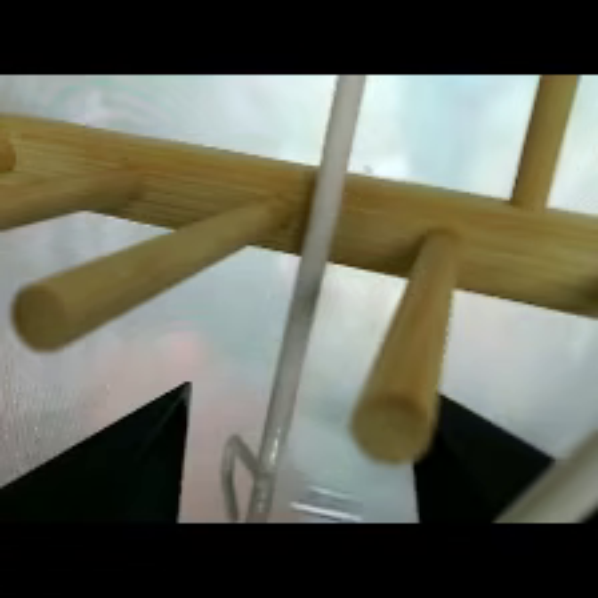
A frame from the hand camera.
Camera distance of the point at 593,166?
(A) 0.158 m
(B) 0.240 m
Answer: A
